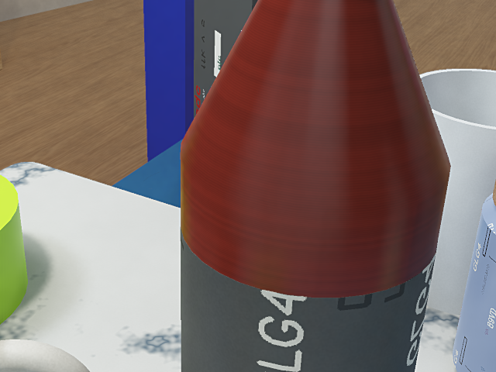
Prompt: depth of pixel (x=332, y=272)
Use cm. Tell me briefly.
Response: 16.5 centimeters or so.

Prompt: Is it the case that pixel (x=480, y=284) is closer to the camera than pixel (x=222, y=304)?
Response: No.

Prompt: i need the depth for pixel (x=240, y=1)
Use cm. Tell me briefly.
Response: Around 42.9 centimeters.

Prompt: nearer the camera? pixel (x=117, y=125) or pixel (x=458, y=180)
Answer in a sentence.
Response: It looks like pixel (x=458, y=180) is nearer.

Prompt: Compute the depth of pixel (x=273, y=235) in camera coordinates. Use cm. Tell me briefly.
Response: 16.3 centimeters.

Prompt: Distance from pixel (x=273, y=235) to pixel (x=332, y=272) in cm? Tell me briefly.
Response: ~1.6 centimeters

